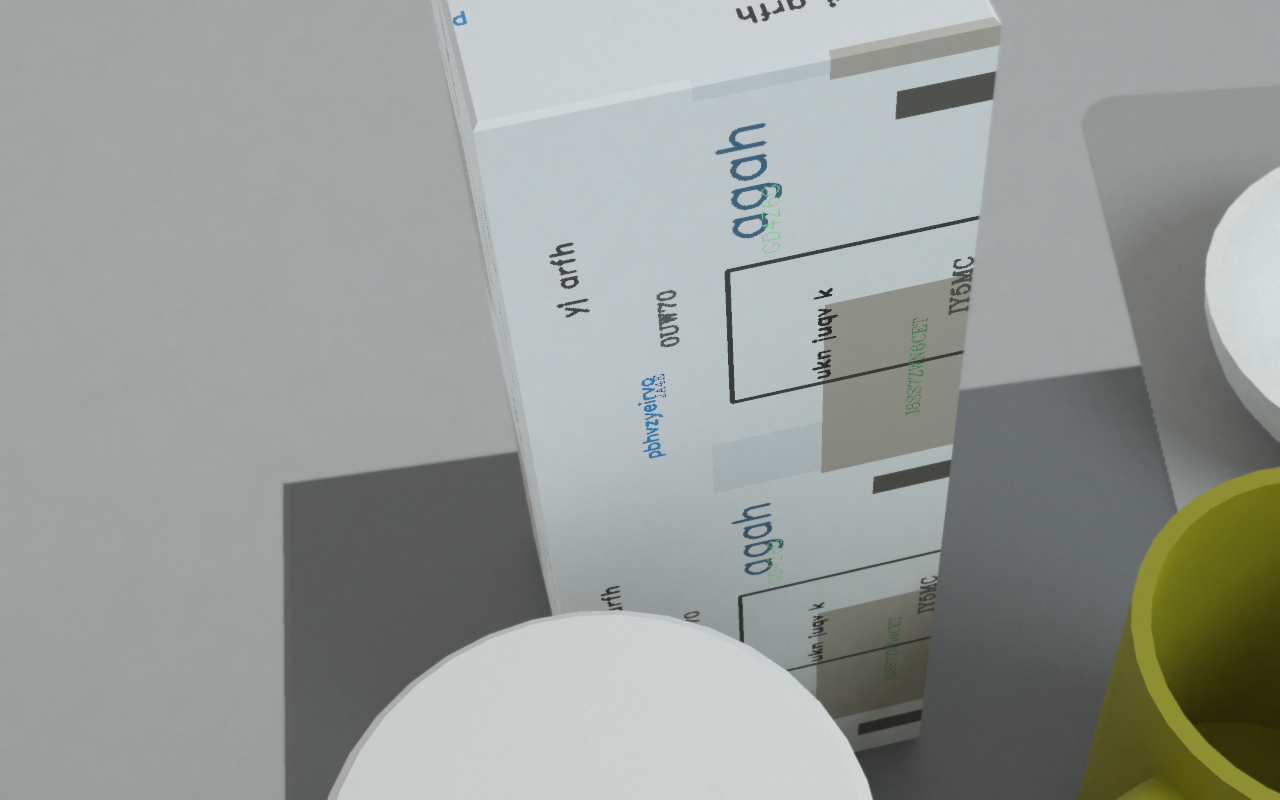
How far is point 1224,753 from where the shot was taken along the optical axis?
361mm

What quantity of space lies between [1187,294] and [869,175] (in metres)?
0.219

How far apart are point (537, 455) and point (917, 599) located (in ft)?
0.295

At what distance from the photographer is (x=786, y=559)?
12.18 inches

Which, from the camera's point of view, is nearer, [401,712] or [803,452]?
[401,712]

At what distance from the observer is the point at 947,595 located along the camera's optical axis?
1.286 feet

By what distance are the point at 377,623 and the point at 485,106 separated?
196mm

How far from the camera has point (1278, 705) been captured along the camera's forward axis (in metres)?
0.356

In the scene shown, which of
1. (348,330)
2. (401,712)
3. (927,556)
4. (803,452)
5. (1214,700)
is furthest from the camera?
(348,330)

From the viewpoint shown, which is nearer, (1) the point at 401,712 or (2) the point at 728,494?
(1) the point at 401,712

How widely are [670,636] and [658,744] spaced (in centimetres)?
1.7

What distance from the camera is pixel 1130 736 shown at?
29.3cm

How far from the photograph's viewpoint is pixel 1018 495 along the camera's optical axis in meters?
0.406

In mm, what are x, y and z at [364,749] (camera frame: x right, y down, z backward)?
(-38, 49, -259)

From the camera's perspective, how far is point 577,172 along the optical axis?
23.0 cm

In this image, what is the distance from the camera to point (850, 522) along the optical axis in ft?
1.001

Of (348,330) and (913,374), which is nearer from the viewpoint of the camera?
(913,374)

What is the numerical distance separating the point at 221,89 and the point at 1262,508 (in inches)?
67.32

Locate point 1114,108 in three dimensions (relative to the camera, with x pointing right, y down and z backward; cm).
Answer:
(12.1, -7.4, -47.6)

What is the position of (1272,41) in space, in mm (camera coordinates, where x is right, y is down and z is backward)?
(625, -354, -1843)

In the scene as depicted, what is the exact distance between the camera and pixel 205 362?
167.5 cm

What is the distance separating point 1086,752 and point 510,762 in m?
0.155

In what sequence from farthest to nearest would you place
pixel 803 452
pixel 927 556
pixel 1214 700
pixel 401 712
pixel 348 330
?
pixel 348 330, pixel 1214 700, pixel 927 556, pixel 803 452, pixel 401 712
